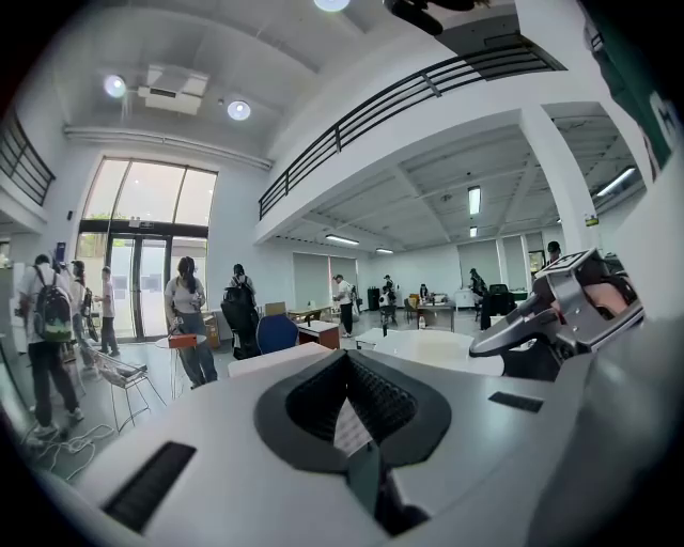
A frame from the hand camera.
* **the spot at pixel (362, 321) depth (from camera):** 217 inches.
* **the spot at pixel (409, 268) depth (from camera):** 238 inches.
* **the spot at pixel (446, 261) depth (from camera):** 208 inches.
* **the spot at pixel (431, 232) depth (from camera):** 184 inches.
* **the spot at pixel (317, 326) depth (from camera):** 94 inches.
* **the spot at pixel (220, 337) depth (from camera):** 118 inches.
